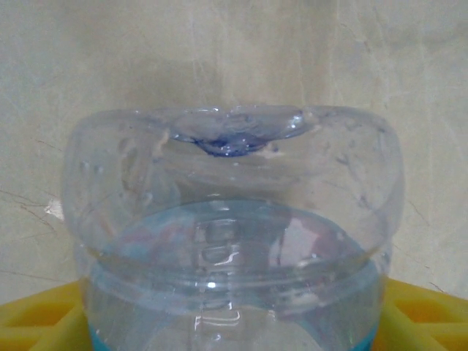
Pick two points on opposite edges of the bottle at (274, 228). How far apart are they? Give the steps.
Actual size ≈ 13.6 cm
Edge pixels: (69, 228), (396, 228)
Size in the image = 396 - 69 = 327 px
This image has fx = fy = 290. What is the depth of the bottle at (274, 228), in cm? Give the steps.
Distance = focal length × actual size / size in the image = 290 × 13.6 / 327 = 12.1 cm
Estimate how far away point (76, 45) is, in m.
0.089
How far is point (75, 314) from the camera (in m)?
0.064
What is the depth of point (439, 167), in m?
0.123
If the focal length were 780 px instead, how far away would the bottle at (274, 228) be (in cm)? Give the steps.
Distance = focal length × actual size / size in the image = 780 × 13.6 / 327 = 32.4 cm
